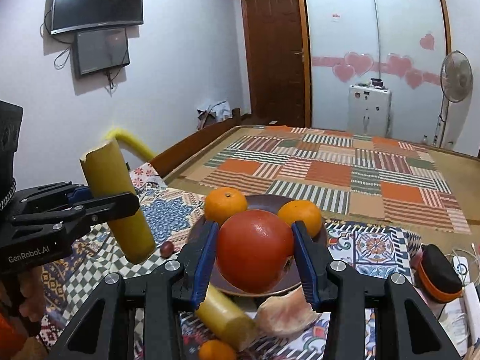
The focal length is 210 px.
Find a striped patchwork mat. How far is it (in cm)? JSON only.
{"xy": [326, 168], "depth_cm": 83.6}
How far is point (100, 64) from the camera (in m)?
0.871
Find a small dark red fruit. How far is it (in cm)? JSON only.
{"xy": [167, 248], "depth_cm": 27.8}
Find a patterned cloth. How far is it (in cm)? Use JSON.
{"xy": [376, 246], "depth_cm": 25.6}
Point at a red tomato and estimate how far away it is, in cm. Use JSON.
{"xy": [255, 249], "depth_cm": 9.9}
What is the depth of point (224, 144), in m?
1.177
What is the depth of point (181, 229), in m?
0.334
